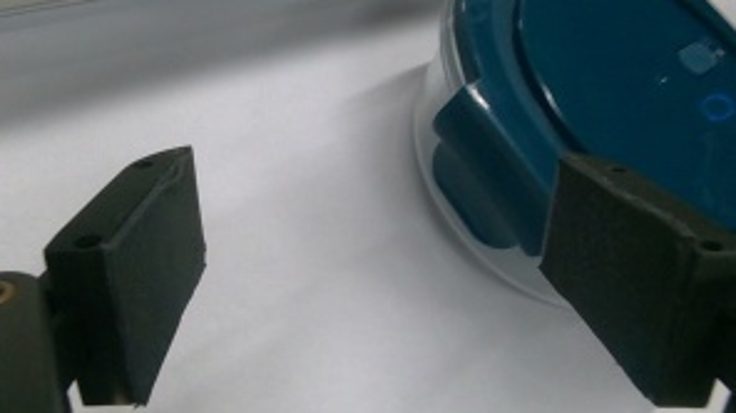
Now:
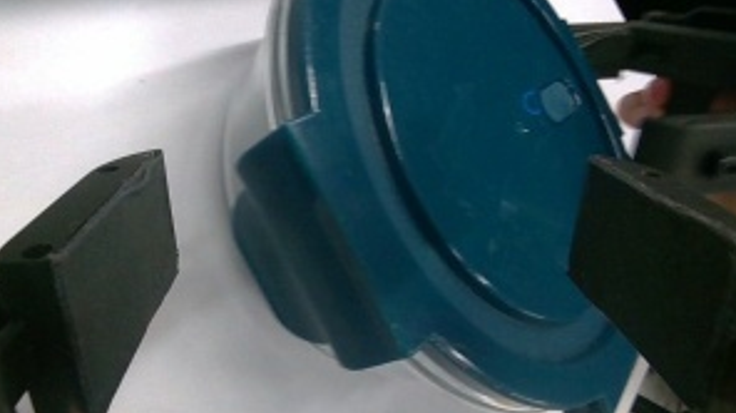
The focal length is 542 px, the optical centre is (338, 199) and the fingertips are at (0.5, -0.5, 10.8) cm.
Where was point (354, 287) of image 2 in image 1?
[531, 195]
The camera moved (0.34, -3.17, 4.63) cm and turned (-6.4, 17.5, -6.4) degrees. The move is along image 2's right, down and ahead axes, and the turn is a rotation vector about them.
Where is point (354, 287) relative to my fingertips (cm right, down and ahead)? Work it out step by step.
Match in image 1: (531, 195)
Lens distortion: small
Without the rotation = (531, 195) rotated by (6.4, -17.5, 6.4) degrees = (361, 147)
Shift in y = 147 - 287 = -140 px
Pixels from centre = 147 - 199 = -52 px
Depth = (focal length × move down - pixels from centre × move ahead) / shift = (542 × (-3.17) - (-52) × 4.63) / (-140) = (-1718.14 - (-240.76)) / (-140) = -1477.38 / (-140) = 10.6 cm
Right of the camera = (x - centre x) × depth / focal length = (354 - 338) × 10.6 / 542 = 0.3 cm
Down from the camera = (y - centre y) × depth / focal length = (287 - 199) × 10.6 / 542 = 1.7 cm
From the fingertips = (right, down, depth) - fingertips = (0.3, 1.7, 10.6) - (0.5, -0.5, 10.8) = (-0.2, 2.2, -0.2) cm
Would closing now pinch that exact spot? no
